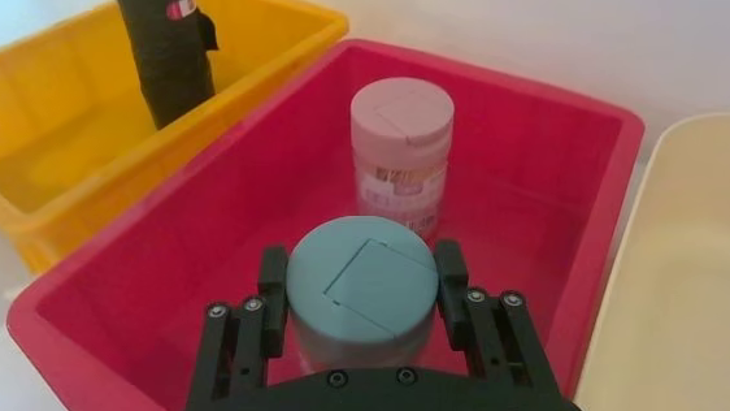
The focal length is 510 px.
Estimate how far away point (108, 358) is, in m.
0.217
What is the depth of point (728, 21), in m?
0.275
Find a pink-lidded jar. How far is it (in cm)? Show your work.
Location: (400, 115)
Opposite edges: (354, 151), (447, 161)
Apparent size = √((447 - 354)² + (161 - 151)²) = 94 px
True size ≈ 4.4 cm
Depth = focal length · true size / apparent size = 510 · 4.4 / 94 = 23.9 cm
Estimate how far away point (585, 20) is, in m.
0.318
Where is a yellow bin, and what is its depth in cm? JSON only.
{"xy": [46, 146], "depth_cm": 35.7}
